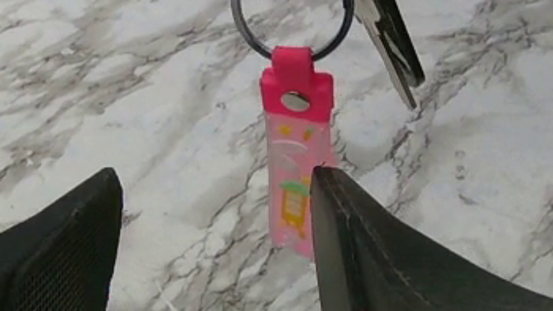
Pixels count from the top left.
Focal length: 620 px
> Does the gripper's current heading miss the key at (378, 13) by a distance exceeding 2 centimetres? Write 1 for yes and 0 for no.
1
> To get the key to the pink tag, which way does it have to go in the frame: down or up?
down
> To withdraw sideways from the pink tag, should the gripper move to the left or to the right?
left
